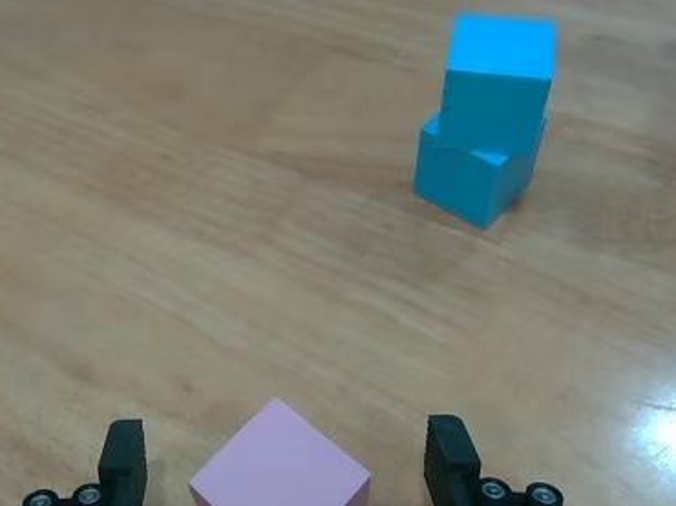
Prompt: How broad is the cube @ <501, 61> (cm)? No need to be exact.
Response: The span of the cube @ <501, 61> from edge to edge is 3 cm.

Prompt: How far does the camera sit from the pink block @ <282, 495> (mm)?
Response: Along the camera's viewing axis, the pink block @ <282, 495> is 160 mm out.

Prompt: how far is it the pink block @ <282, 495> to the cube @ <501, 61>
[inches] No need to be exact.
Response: The estimated distance from the cube @ <501, 61> to the pink block @ <282, 495> is 5 in.

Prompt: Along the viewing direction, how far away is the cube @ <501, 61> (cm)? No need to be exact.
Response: From the lens, the cube @ <501, 61> is about 21 cm away.

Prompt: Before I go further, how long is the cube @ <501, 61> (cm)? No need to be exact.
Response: The length of the cube @ <501, 61> is about 4 cm.

